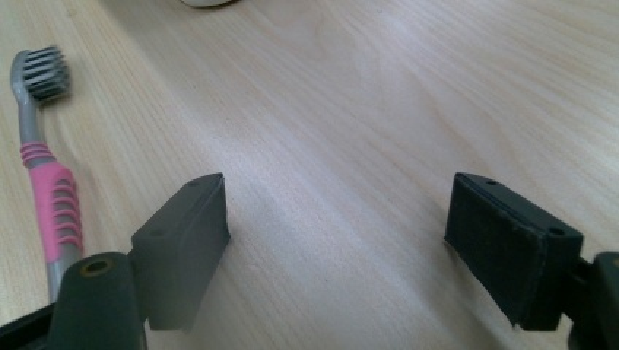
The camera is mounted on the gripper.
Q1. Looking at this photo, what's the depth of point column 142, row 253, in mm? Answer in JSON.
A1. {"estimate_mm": 61}

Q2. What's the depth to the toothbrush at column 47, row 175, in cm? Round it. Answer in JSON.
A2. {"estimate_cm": 10}

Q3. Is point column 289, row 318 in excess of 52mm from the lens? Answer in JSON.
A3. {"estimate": true}

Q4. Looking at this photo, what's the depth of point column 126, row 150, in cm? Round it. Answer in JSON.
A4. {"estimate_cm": 12}

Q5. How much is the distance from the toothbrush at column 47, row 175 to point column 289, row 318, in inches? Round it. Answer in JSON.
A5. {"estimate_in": 4}

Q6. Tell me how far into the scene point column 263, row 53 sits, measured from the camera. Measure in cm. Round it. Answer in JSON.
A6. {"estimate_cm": 15}

